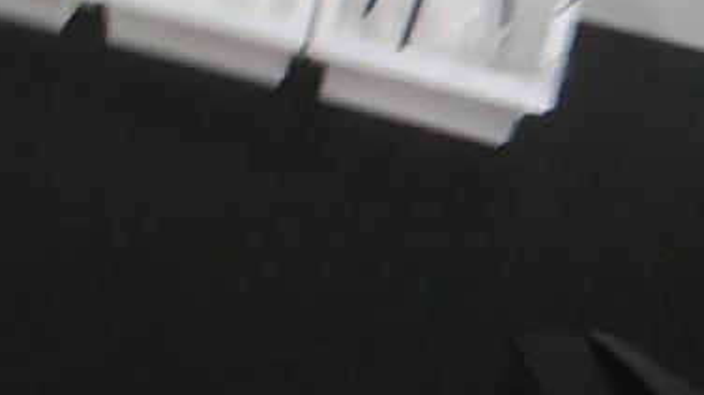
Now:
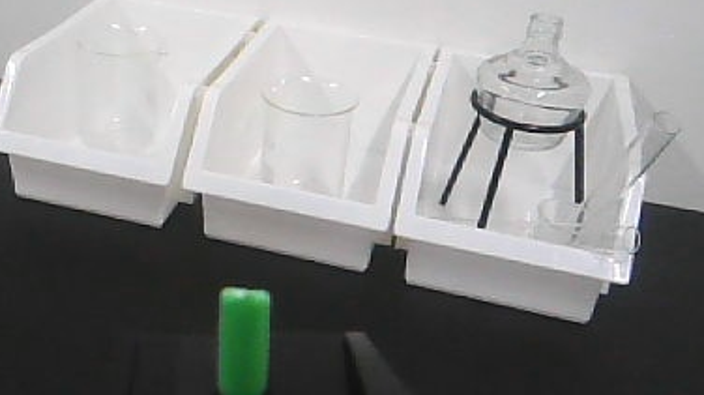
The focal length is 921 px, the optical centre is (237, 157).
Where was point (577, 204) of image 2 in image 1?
[504, 26]
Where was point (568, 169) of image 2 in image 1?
out of view
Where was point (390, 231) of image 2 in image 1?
[306, 49]
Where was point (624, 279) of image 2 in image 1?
[547, 106]
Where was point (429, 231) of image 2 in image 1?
[347, 51]
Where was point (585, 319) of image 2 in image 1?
[502, 142]
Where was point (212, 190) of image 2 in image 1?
out of view
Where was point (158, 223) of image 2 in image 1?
[56, 29]
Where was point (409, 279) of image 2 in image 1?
[322, 99]
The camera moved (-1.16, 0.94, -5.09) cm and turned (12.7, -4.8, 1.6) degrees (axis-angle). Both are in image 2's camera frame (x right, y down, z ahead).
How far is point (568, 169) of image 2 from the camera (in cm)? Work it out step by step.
In image 1: out of view, so can't triangulate
Depth ≈ 70.9 cm
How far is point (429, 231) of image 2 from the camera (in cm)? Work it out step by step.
In image 1: (347, 51)
Lens distortion: small
Corrected for the turn = (347, 51) rotated by (-12.7, 4.8, -1.6) degrees = (426, 252)
Shift in y = 252 - 231 = 21 px
Pixels from centre = 252 - 157 = 95 px
Depth = (focal length * move down - pixels from centre * move ahead) / shift = (921 * 0.94 - 95 * (-5.09)) / 21 = (865.74 - (-483.55)) / 21 = 1349.29 / 21 = 64.3 cm
